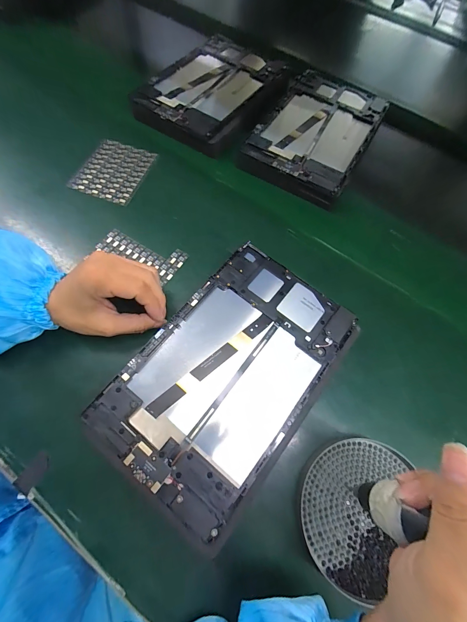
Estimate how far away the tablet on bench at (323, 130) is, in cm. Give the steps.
Opposite edges: (338, 83), (285, 189)
Actual size ≈ 18.0 cm
Apparent size = √((338 − 285)² + (189 − 83)²) = 119 px
Focal length ≈ 270 px
Distance from the camera = focal length × actual size ÷ apparent size = 270 × 18.0 ÷ 119 = 40.8 cm
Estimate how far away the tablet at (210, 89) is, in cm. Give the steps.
Opposite edges: (131, 107), (289, 74)
Actual size ≈ 25.5 cm
Apparent size = √((289 − 131)² + (107 − 74)²) = 161 px
Distance from the camera = focal length × actual size ÷ apparent size = 270 × 25.5 ÷ 161 = 42.8 cm
